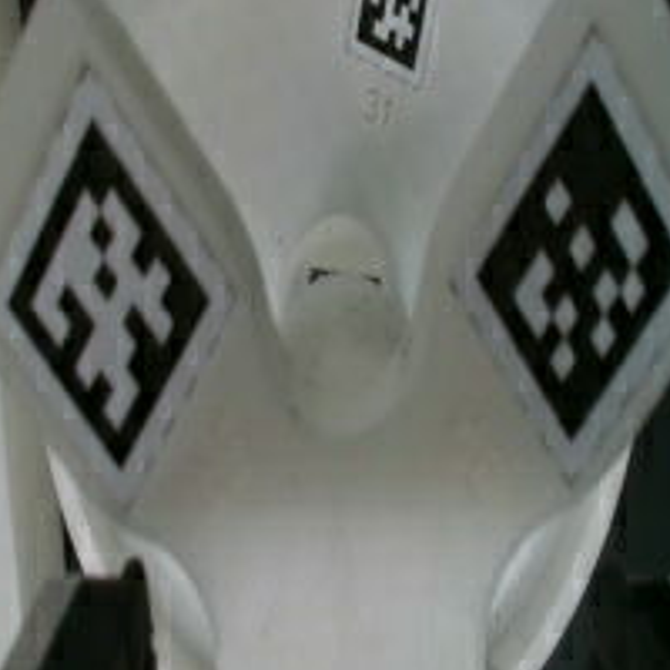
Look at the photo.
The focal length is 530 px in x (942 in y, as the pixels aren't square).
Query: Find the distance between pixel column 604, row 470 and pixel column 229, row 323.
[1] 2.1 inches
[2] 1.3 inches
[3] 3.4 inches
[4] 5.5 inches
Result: [1]
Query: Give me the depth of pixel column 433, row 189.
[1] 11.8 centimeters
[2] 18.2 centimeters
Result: [2]
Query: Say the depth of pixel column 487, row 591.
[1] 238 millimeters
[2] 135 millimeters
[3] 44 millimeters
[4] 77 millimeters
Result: [4]
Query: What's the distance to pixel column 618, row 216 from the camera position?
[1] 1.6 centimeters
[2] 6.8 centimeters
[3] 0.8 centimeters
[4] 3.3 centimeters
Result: [2]
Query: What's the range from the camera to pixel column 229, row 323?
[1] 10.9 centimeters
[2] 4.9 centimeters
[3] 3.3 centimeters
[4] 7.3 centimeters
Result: [4]
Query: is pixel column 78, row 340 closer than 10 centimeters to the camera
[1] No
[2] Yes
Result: [2]
